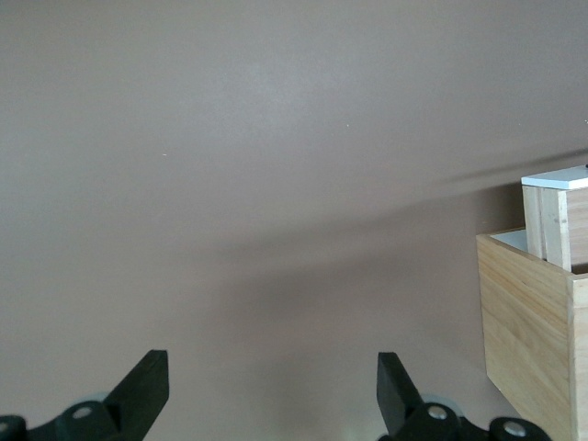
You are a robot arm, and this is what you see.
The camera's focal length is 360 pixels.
Assess if the drawer seen at 551,207 is at a larger distance from the camera than the surface at 437,236. (Y/N) N
i need the depth for the box seen at 525,321
(Unit: millimetres) ~487 mm
Estimate depth: the surface at 209,103. (Unit: millimetres) ~527 mm
How far does the camera sit from the surface at 156,323, in millimetres? ~601 mm
If I'm looking through this camera, how far away is the surface at 69,78, in millimetres? ~518 mm
the depth at the surface at 101,288, in millimetres? ~586 mm
At what distance from the camera does the surface at 157,224 appear, in millimetres? ~566 mm
Tell me how far into the scene the surface at 287,311 sits, measured from the camera. (Unit: millimetres) ~601 mm
